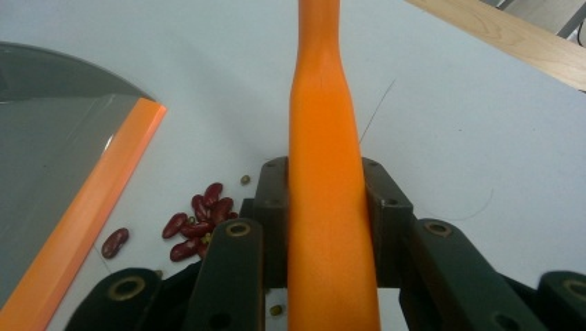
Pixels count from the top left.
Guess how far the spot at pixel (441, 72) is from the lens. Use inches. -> Approximately 8.7 in.
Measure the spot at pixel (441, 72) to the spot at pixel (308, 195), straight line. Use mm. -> Somewhere around 188 mm.
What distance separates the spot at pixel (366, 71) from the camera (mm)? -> Its depth is about 218 mm.
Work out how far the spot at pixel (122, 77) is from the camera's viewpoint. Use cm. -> Estimated at 18.5 cm.
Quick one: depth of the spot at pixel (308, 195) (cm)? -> Its depth is about 8.5 cm.
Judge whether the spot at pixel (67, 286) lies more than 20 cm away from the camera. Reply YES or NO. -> NO
